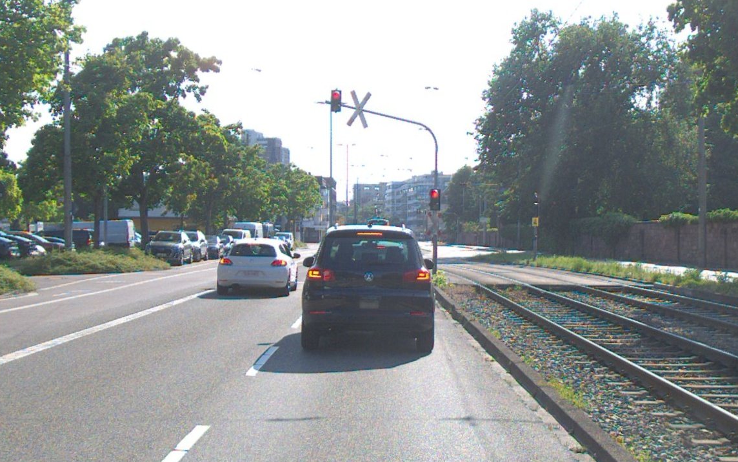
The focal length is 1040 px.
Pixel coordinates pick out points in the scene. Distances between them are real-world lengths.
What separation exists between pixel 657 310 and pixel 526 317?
366 centimetres

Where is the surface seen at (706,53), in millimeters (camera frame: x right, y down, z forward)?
(10986, -5508, 33497)

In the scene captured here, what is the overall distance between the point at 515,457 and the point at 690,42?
1190 inches

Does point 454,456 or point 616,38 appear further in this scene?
point 616,38

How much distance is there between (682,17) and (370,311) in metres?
21.1

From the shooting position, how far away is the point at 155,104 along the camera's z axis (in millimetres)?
49806

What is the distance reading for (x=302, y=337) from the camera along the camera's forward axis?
15.6 meters

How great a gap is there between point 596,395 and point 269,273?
16.2 meters

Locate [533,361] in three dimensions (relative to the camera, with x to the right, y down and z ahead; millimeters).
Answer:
(2002, 1514, 12635)

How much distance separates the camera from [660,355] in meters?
14.3

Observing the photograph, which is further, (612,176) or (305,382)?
(612,176)

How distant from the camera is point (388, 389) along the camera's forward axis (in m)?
10.4

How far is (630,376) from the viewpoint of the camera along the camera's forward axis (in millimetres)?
11659

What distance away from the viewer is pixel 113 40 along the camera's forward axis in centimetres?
5695

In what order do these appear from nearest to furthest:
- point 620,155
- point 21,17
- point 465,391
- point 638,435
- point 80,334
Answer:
point 638,435, point 465,391, point 80,334, point 21,17, point 620,155

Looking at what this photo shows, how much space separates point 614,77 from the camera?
7920 cm

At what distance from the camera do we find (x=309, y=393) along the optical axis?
1008 cm

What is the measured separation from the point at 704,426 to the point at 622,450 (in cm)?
179

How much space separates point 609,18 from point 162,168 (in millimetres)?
37588

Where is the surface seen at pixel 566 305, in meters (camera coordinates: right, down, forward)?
(4.56, 1.64, 23.92)

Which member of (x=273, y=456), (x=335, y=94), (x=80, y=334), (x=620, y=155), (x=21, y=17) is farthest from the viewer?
(x=620, y=155)

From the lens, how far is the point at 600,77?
7678 cm

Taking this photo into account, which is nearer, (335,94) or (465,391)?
(465,391)
